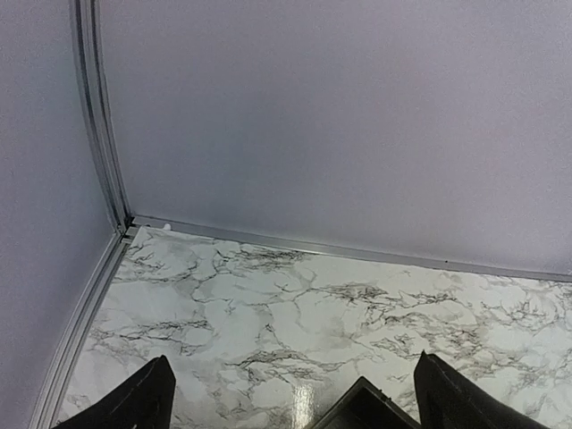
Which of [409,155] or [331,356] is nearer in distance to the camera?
[331,356]

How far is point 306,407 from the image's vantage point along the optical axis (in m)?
0.32

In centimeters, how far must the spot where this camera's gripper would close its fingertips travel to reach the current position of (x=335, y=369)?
31.4

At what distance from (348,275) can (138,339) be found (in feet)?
1.11

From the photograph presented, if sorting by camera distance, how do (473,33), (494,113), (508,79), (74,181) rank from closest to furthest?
(473,33)
(508,79)
(494,113)
(74,181)

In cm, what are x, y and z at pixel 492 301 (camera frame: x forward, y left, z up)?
(48.1, -38.7, -15.6)

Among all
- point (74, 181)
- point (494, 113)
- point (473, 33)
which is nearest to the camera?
point (473, 33)

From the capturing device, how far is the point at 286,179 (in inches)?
17.97

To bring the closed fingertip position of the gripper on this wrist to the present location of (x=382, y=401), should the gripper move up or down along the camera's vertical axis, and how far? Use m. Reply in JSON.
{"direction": "down", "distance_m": 0.134}

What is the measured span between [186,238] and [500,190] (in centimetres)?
54.8

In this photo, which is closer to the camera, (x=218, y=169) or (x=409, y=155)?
(x=409, y=155)

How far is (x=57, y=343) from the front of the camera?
0.33 metres

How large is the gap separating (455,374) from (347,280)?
413mm

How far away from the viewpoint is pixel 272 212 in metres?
0.50

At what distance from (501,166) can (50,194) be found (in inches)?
26.64

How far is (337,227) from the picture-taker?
20.35 inches

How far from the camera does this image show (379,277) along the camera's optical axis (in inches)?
19.40

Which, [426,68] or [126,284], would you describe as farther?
[126,284]

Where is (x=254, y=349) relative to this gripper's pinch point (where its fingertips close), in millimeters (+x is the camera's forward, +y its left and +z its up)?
(281, 50, -117)

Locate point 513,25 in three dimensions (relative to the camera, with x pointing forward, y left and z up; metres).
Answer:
(0.259, -0.286, 0.251)

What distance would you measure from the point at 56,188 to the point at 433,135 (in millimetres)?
536

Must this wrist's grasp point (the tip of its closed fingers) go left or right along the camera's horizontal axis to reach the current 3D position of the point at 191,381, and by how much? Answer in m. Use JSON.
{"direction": "left", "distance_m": 0.125}

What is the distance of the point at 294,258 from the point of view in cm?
49.8

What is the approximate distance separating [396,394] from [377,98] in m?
0.39

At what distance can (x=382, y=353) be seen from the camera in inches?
15.35

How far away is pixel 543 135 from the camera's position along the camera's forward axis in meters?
0.35

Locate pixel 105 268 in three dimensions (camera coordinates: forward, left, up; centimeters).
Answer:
(44.2, 31.7, -8.1)
